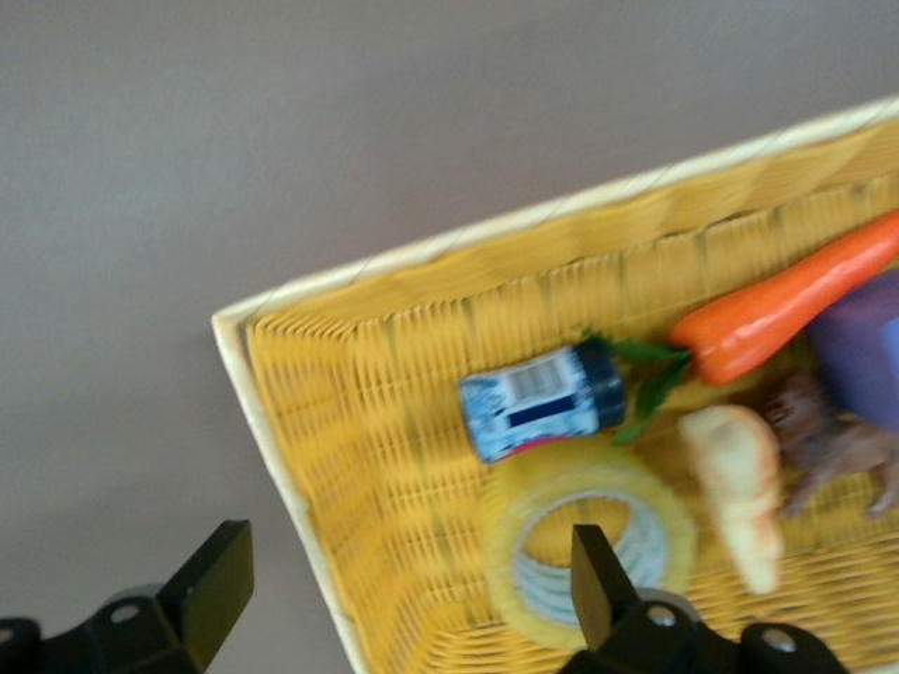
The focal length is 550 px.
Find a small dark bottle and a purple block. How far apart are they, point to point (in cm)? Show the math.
Small dark bottle: at (544, 402), depth ≈ 26.5 cm
Purple block: at (864, 351), depth ≈ 26.3 cm
Gap across the image ≈ 15.8 cm
Depth gap = 26.5 - 26.3 = 0.2 cm
Distance = √(gap across the image² + depth gap²) = √(15.8² + 0.2²) = 15.8 cm
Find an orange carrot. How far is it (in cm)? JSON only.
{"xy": [787, 301], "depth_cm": 26.7}
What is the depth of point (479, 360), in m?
0.31
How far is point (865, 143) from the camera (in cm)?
24.0
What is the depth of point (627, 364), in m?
0.30
